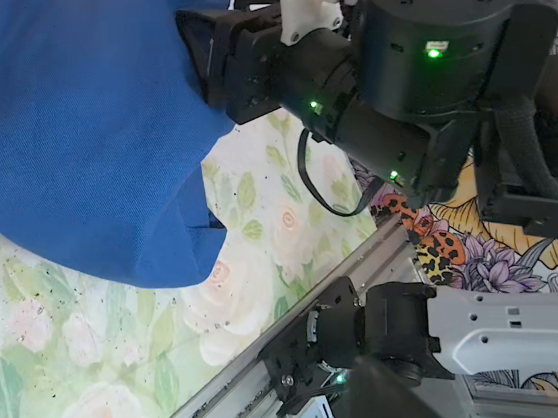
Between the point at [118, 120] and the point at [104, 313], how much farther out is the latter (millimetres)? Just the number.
95
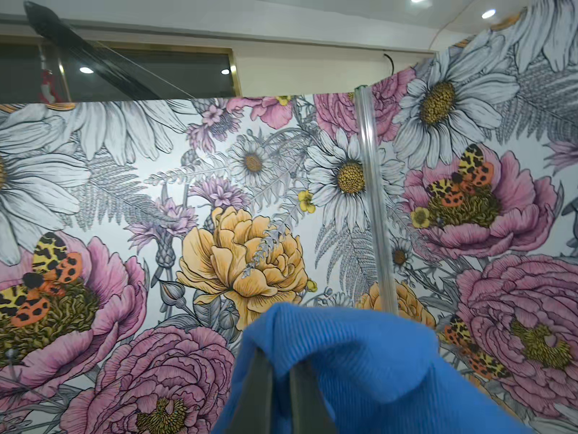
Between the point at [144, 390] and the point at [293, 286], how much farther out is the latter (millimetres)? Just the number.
177
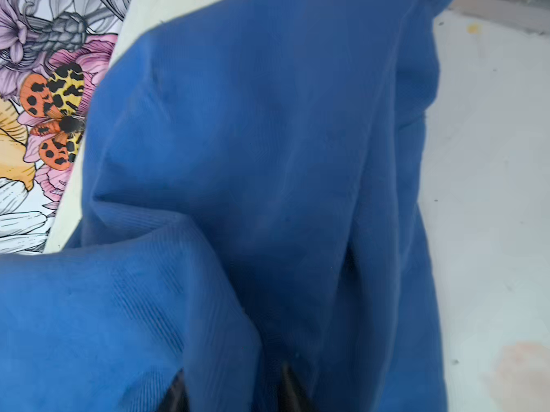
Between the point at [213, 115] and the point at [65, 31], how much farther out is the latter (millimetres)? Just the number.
196
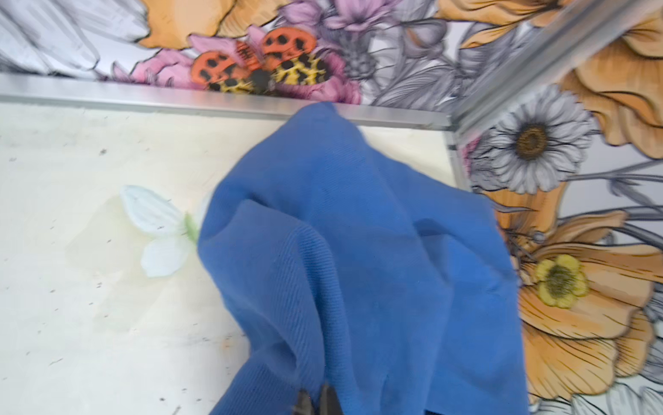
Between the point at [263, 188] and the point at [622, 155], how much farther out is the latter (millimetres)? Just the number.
116
